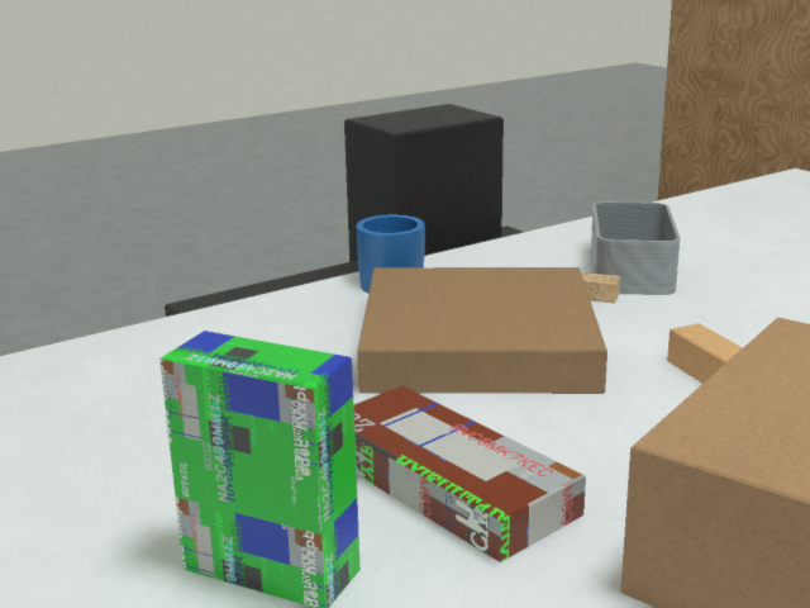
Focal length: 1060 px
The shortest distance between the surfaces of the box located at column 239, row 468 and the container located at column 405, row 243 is 0.26 metres.
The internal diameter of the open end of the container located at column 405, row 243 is 0.03 metres.
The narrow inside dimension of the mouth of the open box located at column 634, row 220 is 0.05 metres.
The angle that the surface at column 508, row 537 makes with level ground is 90 deg.
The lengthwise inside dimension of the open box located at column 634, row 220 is 0.08 metres.
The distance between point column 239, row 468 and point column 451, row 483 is 0.09 metres.
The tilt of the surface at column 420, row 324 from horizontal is 0 deg.
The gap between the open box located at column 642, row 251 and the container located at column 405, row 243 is 0.10 metres.
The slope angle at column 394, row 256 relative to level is 89 deg.
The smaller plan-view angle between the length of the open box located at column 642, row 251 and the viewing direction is 8 deg.
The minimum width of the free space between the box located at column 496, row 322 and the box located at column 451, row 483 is 0.03 metres.
